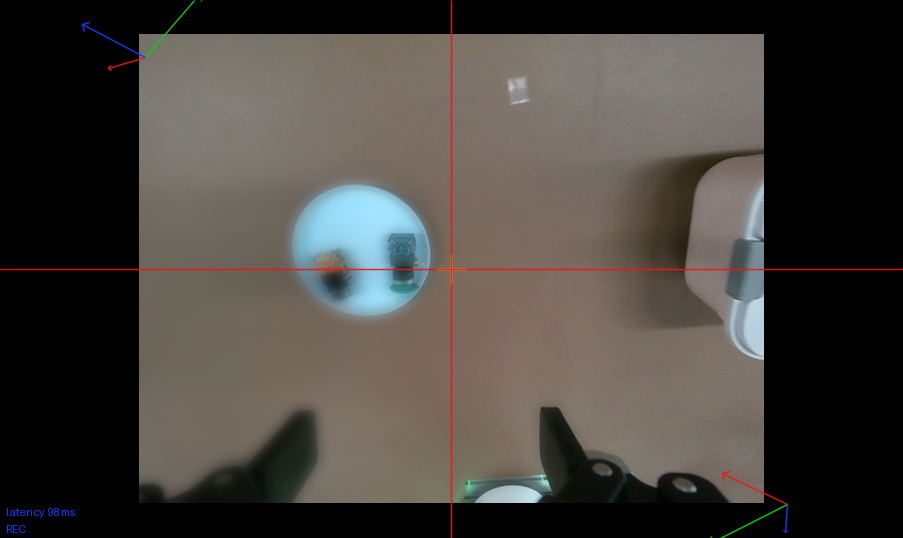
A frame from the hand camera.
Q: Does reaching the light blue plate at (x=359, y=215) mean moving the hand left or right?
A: left
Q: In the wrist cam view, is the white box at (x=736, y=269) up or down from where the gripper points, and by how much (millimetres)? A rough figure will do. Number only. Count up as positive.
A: 45
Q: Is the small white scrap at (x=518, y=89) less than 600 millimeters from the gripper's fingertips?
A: Yes.
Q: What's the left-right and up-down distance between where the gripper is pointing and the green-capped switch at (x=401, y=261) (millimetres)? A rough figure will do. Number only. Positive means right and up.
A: [-61, 47]
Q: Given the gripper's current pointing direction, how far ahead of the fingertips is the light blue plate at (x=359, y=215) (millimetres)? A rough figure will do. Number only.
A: 357
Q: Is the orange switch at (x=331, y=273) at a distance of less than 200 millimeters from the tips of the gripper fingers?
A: No.
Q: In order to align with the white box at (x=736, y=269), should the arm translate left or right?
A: right
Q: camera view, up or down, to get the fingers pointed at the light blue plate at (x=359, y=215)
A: up
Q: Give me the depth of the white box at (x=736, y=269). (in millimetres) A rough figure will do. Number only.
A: 384
